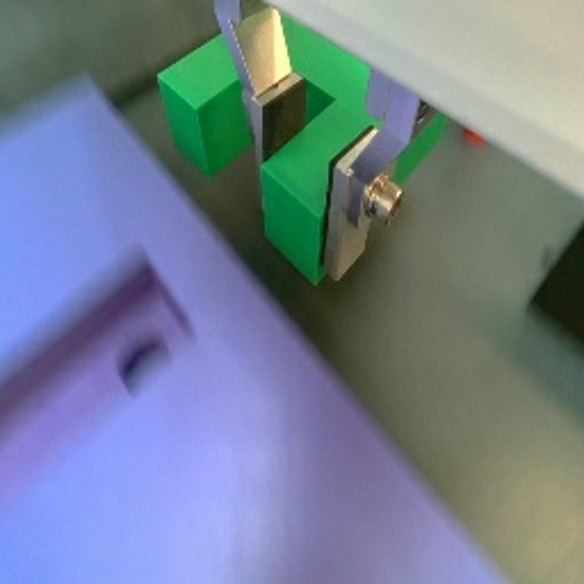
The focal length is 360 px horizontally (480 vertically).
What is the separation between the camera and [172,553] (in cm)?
8.9

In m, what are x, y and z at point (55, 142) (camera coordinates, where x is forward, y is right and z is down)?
(0.163, -0.106, -0.053)

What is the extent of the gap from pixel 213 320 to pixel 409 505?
71 millimetres

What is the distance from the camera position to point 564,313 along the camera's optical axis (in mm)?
169

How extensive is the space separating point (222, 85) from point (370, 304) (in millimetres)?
110

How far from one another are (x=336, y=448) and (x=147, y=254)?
0.09 metres

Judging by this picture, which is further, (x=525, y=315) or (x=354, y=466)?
(x=525, y=315)

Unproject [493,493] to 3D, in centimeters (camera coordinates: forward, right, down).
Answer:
(14.4, 8.5, 6.1)

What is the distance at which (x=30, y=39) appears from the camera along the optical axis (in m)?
0.24

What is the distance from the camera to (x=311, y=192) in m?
0.14

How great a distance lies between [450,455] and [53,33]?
30.7 centimetres

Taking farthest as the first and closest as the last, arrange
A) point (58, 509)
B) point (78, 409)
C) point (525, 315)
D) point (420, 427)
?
point (525, 315) → point (420, 427) → point (78, 409) → point (58, 509)

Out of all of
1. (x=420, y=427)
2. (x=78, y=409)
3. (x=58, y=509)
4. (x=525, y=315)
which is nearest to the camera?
(x=58, y=509)

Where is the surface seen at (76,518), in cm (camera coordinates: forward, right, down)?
(9.3, -5.5, 4.4)

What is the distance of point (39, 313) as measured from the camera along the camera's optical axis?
0.12m

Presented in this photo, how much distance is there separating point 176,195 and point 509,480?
0.534ft

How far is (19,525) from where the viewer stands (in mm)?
93

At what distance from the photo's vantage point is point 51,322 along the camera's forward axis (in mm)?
120

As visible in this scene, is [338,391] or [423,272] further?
[423,272]

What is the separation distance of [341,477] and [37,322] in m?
0.11

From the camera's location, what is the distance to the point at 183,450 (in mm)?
100

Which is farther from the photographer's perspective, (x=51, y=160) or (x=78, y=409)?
(x=51, y=160)

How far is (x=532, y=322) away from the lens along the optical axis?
0.18 metres
